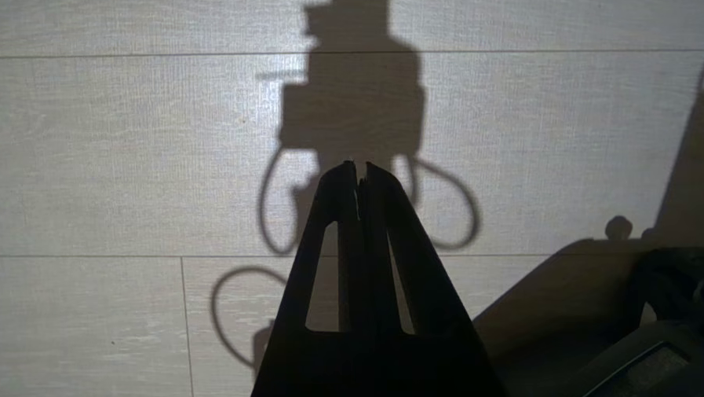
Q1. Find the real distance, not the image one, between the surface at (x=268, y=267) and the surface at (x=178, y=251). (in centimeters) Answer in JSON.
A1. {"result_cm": 9.2}

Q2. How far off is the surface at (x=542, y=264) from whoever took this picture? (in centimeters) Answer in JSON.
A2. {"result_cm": 52.9}

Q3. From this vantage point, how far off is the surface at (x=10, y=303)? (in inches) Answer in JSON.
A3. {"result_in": 20.2}

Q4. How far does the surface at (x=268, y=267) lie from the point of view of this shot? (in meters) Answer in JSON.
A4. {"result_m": 0.515}

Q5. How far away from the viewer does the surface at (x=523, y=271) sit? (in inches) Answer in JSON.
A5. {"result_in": 20.9}

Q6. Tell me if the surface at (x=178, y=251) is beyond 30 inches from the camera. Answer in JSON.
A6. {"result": false}

